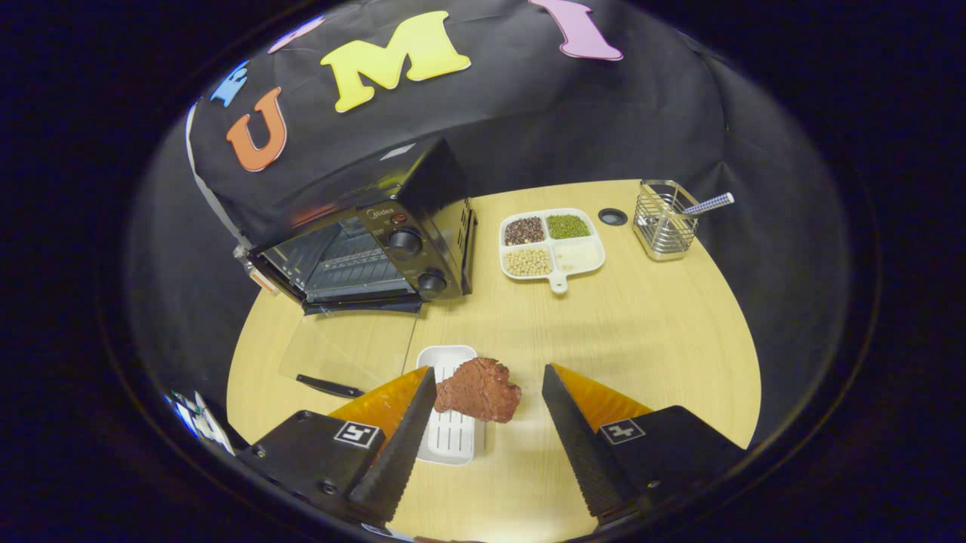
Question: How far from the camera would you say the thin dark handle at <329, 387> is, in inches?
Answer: Approximately 9.5 in.

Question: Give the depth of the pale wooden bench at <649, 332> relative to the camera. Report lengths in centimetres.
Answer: 25.3 cm, roughly.

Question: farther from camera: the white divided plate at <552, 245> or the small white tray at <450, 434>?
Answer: The white divided plate lies farther out.

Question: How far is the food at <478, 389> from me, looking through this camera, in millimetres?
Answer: About 178 mm.

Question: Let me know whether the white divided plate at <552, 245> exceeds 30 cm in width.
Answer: No

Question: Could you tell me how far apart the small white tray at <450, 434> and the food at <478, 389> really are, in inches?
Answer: approx 3.8 in

